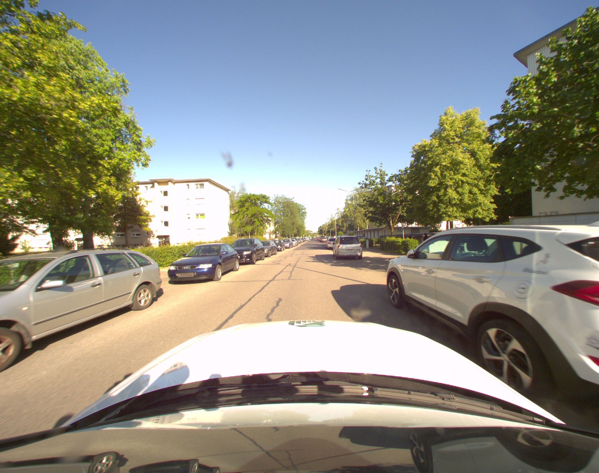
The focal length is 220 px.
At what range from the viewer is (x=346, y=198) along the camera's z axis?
2830 inches

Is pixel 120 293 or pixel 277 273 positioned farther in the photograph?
pixel 277 273

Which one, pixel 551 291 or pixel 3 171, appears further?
pixel 3 171

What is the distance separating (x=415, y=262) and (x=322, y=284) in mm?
3596

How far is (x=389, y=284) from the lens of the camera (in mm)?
5015

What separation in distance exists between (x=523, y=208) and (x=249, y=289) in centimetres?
4731

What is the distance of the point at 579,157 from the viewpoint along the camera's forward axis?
18.9 feet

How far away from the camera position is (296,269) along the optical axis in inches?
407

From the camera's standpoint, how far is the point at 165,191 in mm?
41434

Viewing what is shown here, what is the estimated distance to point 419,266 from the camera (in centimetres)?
379

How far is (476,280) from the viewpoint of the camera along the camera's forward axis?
2.55m

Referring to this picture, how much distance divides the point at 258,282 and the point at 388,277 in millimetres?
4312

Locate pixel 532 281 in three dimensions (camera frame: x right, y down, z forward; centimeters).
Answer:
(200, 40, 196)

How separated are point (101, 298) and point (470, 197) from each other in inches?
784

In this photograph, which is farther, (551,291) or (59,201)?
(59,201)

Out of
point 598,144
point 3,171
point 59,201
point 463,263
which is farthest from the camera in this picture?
point 59,201

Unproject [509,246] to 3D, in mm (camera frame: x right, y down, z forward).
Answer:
(2145, 117, 2335)

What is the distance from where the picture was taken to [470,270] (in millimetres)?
2685

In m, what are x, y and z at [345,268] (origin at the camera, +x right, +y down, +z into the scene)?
(1.96, 1.56, 10.50)

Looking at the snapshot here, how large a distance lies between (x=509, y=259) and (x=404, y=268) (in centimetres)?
211

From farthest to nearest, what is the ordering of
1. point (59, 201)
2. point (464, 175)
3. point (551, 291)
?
point (464, 175), point (59, 201), point (551, 291)

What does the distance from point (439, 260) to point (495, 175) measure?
5.84 metres

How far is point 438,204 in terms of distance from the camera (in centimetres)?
1678
